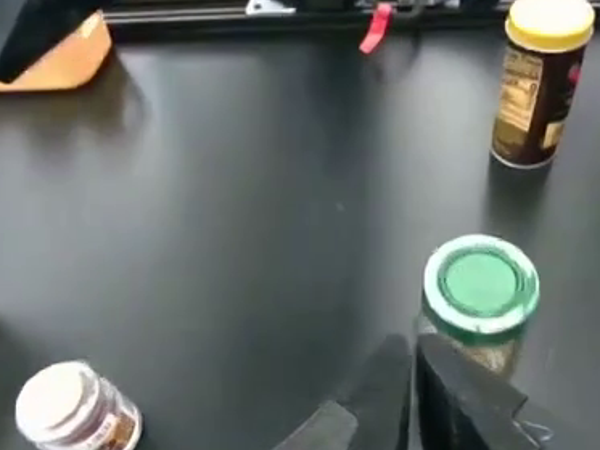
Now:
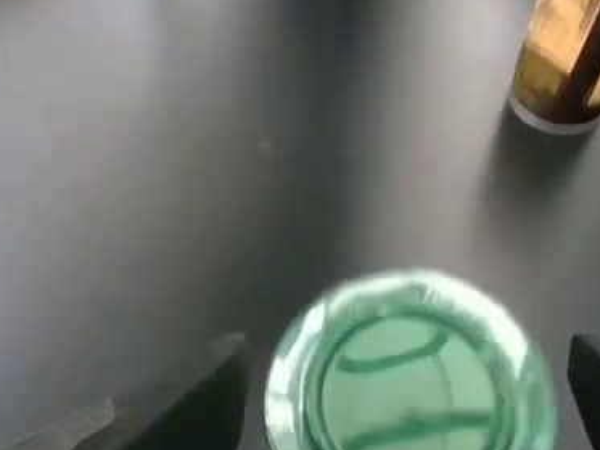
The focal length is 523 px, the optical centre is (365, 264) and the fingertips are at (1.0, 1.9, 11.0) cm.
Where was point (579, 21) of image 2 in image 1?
[527, 101]
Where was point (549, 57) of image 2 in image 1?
[513, 123]
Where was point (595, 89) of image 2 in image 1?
[545, 139]
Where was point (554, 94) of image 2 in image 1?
[520, 145]
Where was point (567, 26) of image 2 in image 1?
[519, 104]
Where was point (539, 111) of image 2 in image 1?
[513, 158]
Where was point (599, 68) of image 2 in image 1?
[544, 127]
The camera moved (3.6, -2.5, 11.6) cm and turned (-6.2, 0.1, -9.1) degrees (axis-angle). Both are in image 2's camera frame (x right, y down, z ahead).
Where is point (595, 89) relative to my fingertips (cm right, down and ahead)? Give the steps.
In image 1: (545, 139)
Lens distortion: small
Corrected for the turn = (545, 139) rotated by (6.2, -0.1, 9.1) degrees = (572, 109)
Shift in x = 572 - 595 = -23 px
Pixels from centre = 572 - 365 = 207 px
Depth = (focal length * move right - pixels from centre * move ahead) / shift = (523 * 3.6 - 207 * 11.6) / (-23) = (1882.8 - 2401.2) / (-23) = -518.4 / (-23) = 22.5 cm
Right of the camera ≈ 10.1 cm
Down from the camera ≈ -7.6 cm
From the fingertips = (right, down, depth) - fingertips = (10.1, -7.6, 22.5) - (1.0, 1.9, 11.0) = (9.1, -9.5, 11.5) cm
Between the fingers? no
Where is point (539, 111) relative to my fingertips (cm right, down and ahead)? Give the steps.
In image 1: (513, 158)
Lens distortion: small, but the point shifts too little to triangulate reliably
Depth by eye ≈ 24.7 cm
Right of the camera = (x - centre x) * depth / focal length = (539 - 365) * 24.7 / 523 = 8.2 cm
Down from the camera = (y - centre y) * depth / focal length = (111 - 264) * 24.7 / 523 = -7.2 cm
From the fingertips = (right, down, depth) - fingertips = (8.2, -7.2, 24.7) - (1.0, 1.9, 11.0) = (7.2, -9.1, 13.7) cm
Between the fingers? no
